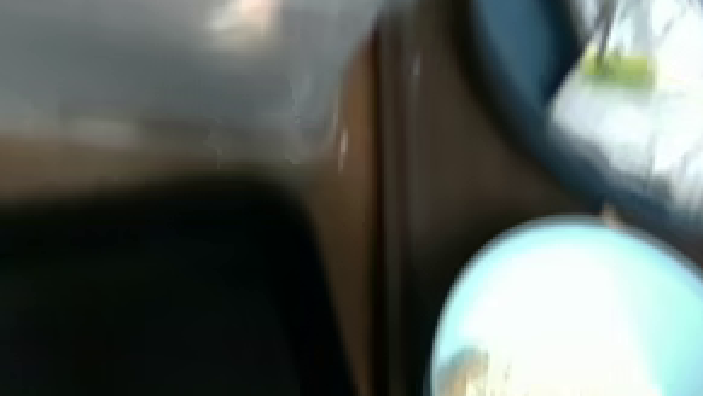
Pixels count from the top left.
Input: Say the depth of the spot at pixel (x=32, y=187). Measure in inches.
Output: 11 inches
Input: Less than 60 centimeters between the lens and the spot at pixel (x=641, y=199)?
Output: yes
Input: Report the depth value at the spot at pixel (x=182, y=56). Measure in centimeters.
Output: 28 centimeters
